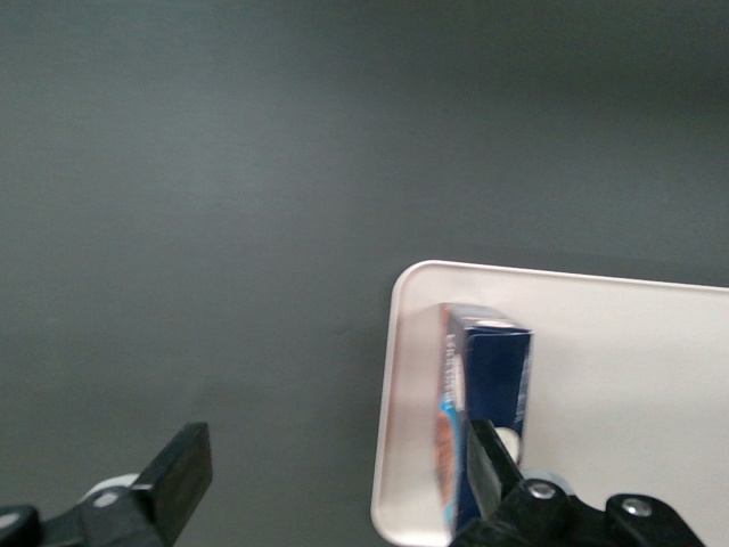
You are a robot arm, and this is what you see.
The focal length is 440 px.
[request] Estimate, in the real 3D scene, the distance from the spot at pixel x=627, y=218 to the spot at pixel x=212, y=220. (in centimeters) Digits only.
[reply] 37.4
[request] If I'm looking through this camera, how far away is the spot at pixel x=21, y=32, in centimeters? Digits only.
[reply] 38.9
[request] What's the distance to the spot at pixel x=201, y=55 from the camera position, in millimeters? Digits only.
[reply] 388
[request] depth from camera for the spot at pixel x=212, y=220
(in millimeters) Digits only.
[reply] 399
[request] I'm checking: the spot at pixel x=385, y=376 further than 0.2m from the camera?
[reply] yes
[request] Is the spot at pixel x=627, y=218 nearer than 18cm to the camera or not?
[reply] no
